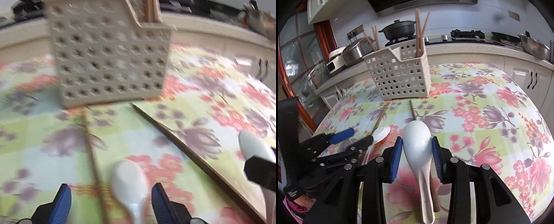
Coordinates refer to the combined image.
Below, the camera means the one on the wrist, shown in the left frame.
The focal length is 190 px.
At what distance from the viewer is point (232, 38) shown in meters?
0.585

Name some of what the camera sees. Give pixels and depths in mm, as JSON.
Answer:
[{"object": "chopstick", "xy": [96, 167], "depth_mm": 170}, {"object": "white spoon", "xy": [131, 181], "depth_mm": 148}]

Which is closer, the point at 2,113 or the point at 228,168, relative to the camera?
the point at 228,168

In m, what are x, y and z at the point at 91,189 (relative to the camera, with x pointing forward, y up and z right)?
(0.151, -0.068, -0.040)

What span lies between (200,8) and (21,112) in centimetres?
106.5

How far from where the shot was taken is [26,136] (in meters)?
0.195

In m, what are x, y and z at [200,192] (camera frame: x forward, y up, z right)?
(0.158, -0.073, 0.062)

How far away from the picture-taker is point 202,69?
0.406 metres

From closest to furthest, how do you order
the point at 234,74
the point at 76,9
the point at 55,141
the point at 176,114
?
the point at 76,9, the point at 55,141, the point at 176,114, the point at 234,74

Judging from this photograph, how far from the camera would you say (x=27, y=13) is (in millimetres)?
495

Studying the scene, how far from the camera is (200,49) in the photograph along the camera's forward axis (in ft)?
1.804

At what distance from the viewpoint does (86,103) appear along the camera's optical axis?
24.6 centimetres

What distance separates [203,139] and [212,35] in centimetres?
47.6

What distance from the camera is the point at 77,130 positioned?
210 millimetres

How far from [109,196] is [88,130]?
0.289 ft

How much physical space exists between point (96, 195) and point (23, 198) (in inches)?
2.73

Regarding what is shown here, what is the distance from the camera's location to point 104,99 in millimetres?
249

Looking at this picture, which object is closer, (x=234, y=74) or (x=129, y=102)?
(x=129, y=102)
